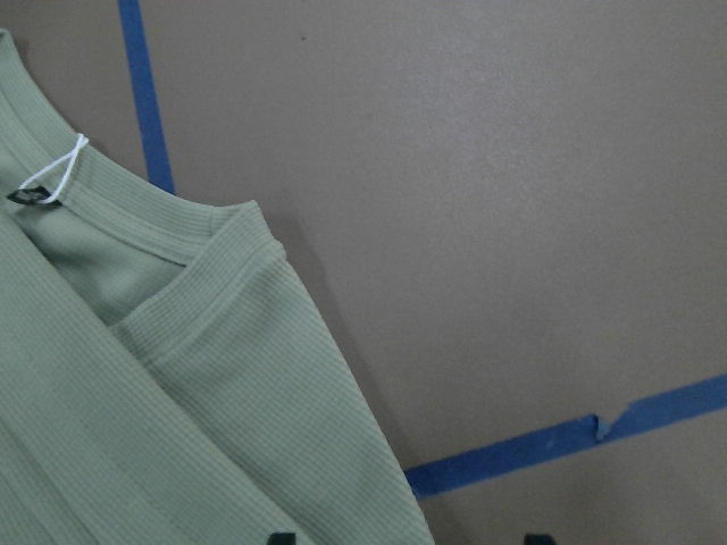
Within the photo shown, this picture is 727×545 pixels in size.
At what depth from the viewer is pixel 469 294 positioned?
186 mm

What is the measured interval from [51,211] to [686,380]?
24.5 centimetres

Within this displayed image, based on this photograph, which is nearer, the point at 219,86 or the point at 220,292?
the point at 220,292

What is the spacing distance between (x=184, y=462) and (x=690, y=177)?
0.20m

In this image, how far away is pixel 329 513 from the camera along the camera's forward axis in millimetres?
168

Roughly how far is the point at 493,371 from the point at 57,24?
0.25 meters

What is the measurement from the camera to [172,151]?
219 millimetres

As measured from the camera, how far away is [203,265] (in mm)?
201

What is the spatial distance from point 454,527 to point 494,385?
4.6cm

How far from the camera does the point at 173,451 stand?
17.9 cm

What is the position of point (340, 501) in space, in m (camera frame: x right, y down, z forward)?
(-0.008, 0.074, 0.168)

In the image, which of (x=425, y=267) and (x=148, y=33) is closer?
(x=425, y=267)

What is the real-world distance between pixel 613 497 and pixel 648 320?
0.190ft

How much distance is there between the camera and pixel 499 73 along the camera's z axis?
0.694 ft

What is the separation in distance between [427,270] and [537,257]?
0.128 feet

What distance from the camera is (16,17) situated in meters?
0.25

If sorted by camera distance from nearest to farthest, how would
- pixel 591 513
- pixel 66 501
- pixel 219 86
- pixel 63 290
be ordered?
pixel 591 513 < pixel 66 501 < pixel 63 290 < pixel 219 86

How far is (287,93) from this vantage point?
0.22 meters

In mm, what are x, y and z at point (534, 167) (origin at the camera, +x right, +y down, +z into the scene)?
(63, -39, 197)

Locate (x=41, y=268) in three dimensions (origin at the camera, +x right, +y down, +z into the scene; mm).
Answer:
(-129, -1, 210)

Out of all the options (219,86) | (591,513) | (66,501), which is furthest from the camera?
(219,86)

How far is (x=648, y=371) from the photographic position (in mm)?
171

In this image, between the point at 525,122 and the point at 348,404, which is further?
the point at 525,122
